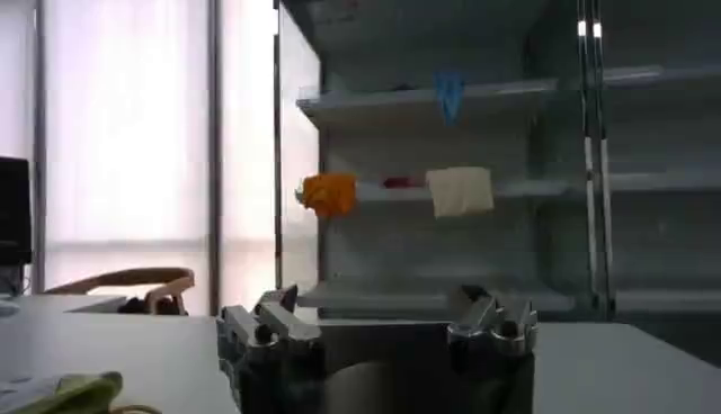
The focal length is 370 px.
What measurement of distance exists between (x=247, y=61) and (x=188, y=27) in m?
0.442

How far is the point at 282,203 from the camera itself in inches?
48.60

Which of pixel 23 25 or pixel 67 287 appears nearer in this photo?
pixel 67 287

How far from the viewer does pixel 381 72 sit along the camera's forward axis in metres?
1.695

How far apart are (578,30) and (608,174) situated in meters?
0.426

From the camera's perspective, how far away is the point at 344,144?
1.707 m

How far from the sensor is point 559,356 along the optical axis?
50.8 centimetres

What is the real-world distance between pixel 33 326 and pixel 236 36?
70.70 inches

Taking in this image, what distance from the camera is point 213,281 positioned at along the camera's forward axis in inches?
79.51

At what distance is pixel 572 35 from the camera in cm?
110.6

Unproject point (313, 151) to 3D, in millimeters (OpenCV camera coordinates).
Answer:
(-228, -280, 1663)

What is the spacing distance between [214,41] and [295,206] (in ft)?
4.263

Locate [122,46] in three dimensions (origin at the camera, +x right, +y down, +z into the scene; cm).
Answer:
(-145.3, -100.4, 221.2)

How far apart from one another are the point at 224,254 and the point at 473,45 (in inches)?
63.74

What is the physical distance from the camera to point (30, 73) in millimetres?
2301

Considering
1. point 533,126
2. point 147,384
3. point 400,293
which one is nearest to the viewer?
point 147,384

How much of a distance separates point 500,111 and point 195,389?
1346 mm

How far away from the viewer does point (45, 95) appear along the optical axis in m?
2.305

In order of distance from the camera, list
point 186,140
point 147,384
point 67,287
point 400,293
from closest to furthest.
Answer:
point 147,384 → point 400,293 → point 67,287 → point 186,140

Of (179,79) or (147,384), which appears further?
(179,79)

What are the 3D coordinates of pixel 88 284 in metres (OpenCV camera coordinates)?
(-1.384, 0.349, 1.850)

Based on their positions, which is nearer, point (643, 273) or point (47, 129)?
point (643, 273)

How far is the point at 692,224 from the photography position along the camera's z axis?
1.398 metres
